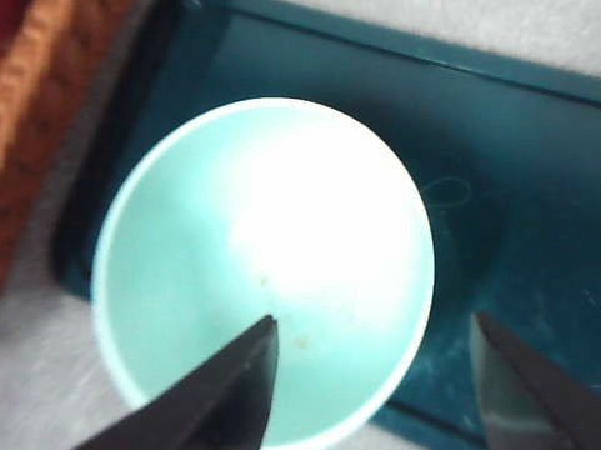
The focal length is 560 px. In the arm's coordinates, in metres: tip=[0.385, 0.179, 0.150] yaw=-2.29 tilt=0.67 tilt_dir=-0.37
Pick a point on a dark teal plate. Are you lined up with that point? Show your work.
Dark teal plate: at (567, 185)
Going straight down, the gripper lands at: (418, 336)
Gap right in the image ~ 0.053 m
Gap up in the image ~ 0.061 m
Image right, in the arm's axes = (cos(yaw), sin(yaw)) = (cos(-2.29), sin(-2.29)) = (-0.659, -0.752)
Image up, in the arm's axes = (-sin(yaw), cos(yaw)) = (0.752, -0.659)
Move = gap right * image right + gap up * image up = 0.053 * (-0.659, -0.752) + 0.061 * (0.752, -0.659) = (0.011, -0.080) m
New position = tip + move = (0.385, 0.179) + (0.011, -0.080) = (0.396, 0.099) m
Length of the move = sqrt(0.011**2 + (-0.080)**2) = 0.081 m
Lined up (within 0.02 m)? 0.081 >= 0.02, so no
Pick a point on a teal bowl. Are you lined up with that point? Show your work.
Teal bowl: at (274, 208)
Going straight down, the gripper lands at: (418, 336)
Gap right in the image ~ -0.071 m
Gap up in the image ~ 0.055 m
Image right, in the arm's axes = (cos(yaw), sin(yaw)) = (cos(-2.29), sin(-2.29)) = (-0.659, -0.752)
Image up, in the arm's axes = (-sin(yaw), cos(yaw)) = (0.752, -0.659)
Move = gap right * image right + gap up * image up = -0.071 * (-0.659, -0.752) + 0.055 * (0.752, -0.659) = (0.088, 0.017) m
New position = tip + move = (0.385, 0.179) + (0.088, 0.017) = (0.473, 0.196) m
Length of the move = sqrt(0.088**2 + 0.017**2) = 0.090 m
Lined up (within 0.02 m)? 0.090 >= 0.02, so no
